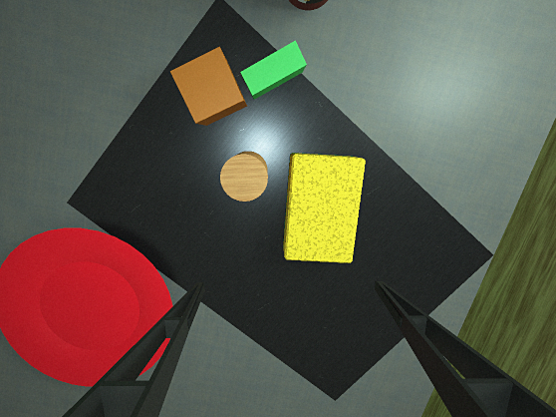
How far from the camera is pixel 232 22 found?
10.94 inches

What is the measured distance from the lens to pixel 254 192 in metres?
0.26

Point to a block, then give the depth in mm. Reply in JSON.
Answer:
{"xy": [208, 87], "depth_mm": 247}

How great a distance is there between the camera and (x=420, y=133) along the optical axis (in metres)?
0.32

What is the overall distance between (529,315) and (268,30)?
601 millimetres

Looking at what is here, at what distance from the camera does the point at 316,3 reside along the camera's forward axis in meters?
0.27

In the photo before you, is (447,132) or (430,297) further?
(430,297)

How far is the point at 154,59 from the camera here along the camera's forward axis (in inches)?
11.17

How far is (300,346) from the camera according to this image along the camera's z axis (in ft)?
1.24

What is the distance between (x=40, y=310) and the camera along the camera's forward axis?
0.34m

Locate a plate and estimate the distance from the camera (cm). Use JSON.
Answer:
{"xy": [78, 302], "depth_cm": 34.5}

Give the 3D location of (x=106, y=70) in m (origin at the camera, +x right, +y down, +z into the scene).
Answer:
(-0.182, -0.146, 0.284)

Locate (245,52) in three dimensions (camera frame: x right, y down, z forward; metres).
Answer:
(-0.034, -0.164, 0.286)

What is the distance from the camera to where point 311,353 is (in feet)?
1.25

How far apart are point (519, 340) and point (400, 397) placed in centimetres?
26.1

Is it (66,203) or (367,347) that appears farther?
(367,347)

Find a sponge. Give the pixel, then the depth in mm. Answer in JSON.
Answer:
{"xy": [322, 207], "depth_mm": 294}

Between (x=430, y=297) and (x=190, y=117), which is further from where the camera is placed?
(x=430, y=297)

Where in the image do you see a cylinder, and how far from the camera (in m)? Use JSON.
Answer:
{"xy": [244, 176], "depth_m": 0.256}

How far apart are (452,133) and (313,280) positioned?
0.769ft

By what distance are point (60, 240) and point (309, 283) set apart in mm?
298
